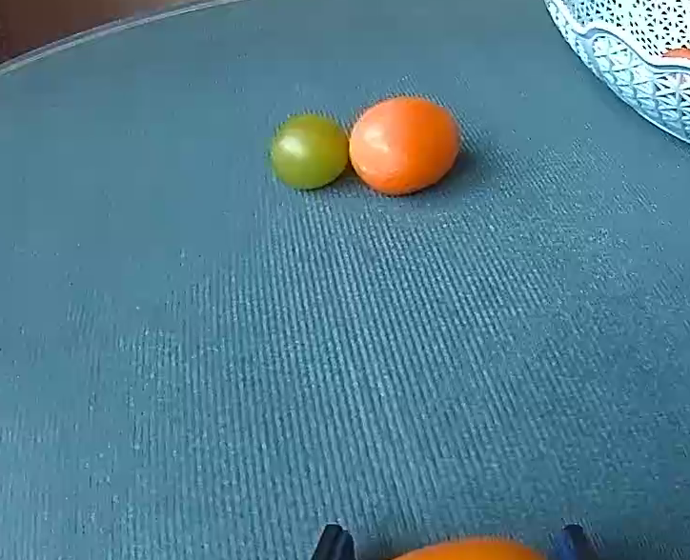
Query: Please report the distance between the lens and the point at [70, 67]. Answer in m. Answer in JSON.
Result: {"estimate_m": 0.386}
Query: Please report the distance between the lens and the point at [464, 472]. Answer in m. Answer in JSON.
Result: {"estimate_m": 0.134}
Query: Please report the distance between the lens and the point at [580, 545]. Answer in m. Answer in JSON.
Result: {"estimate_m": 0.095}
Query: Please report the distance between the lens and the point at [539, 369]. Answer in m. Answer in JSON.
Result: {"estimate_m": 0.155}
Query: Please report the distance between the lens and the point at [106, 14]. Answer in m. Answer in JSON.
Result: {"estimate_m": 1.253}
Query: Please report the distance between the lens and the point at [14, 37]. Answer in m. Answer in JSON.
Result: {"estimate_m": 1.198}
